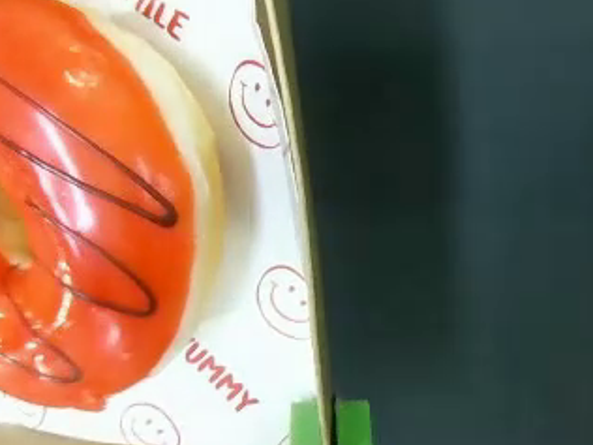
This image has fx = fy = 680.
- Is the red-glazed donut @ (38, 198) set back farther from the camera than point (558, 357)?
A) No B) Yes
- A
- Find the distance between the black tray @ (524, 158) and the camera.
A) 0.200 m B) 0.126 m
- A
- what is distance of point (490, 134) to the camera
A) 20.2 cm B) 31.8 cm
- A
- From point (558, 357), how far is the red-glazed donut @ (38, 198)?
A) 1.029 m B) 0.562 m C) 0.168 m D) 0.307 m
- C
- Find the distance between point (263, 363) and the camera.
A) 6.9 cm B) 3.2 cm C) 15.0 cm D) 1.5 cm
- C
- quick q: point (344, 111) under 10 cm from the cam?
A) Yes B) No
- B
